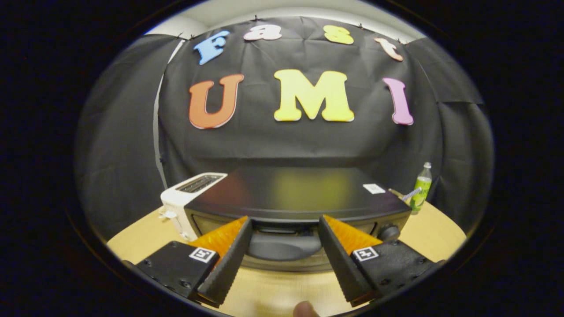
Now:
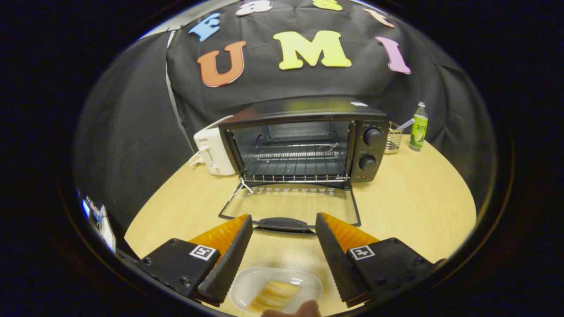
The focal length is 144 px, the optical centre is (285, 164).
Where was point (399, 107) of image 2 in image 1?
[397, 165]
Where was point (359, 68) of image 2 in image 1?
[362, 123]
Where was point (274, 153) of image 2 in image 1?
hidden
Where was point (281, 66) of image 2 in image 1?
[276, 116]
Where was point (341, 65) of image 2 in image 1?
[343, 120]
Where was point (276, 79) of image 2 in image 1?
[268, 131]
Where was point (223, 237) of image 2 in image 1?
on the gripper
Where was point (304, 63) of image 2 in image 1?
[302, 115]
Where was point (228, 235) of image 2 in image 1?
on the gripper
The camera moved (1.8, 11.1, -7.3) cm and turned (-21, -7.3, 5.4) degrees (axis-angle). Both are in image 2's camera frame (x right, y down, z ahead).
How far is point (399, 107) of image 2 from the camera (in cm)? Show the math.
In image 1: (397, 165)
Lens distortion: too large to triangulate
Depth by eye ≈ 52.4 cm
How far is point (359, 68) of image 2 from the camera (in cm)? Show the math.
In image 1: (362, 123)
Lens distortion: too large to triangulate
Depth by eye ≈ 47.0 cm
